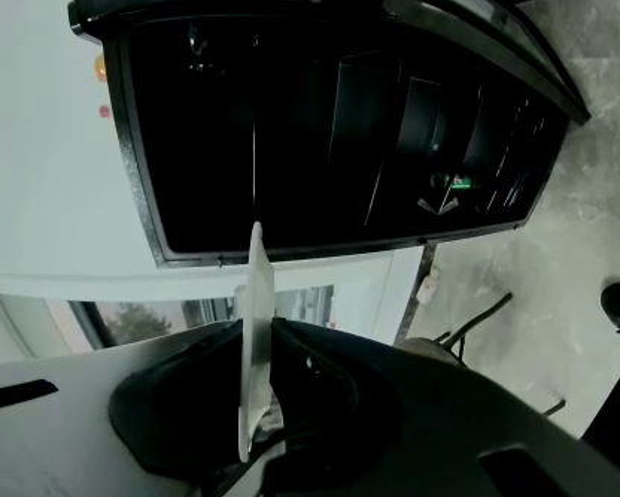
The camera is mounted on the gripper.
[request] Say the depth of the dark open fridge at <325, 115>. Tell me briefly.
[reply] 46.8 centimeters, roughly.
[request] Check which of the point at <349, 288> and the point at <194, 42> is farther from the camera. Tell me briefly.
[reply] The point at <349, 288>.
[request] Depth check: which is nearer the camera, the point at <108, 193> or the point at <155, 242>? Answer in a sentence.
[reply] The point at <155, 242> is closest.
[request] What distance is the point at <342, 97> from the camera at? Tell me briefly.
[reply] Close to 46.1 centimeters.
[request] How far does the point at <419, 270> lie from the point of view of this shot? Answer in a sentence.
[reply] I'd estimate 106.6 centimeters.
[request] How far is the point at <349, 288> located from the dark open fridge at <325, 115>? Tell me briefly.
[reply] Around 85.2 centimeters.
